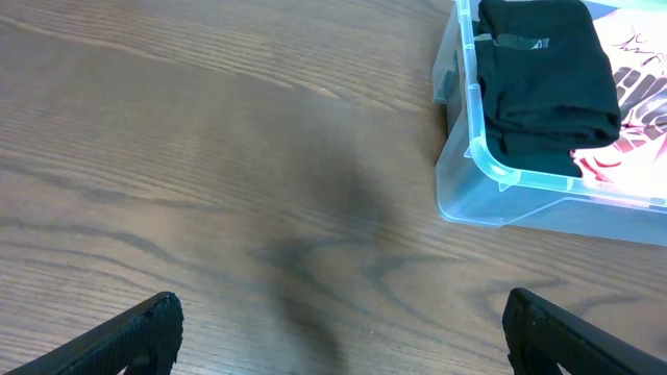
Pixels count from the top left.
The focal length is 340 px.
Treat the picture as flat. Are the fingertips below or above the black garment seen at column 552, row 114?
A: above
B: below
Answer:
B: below
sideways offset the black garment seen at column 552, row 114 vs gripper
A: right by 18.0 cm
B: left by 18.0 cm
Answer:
A: right by 18.0 cm
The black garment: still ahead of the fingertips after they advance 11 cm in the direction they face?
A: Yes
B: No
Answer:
A: Yes
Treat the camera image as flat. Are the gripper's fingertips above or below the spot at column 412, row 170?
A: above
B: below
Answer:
B: below
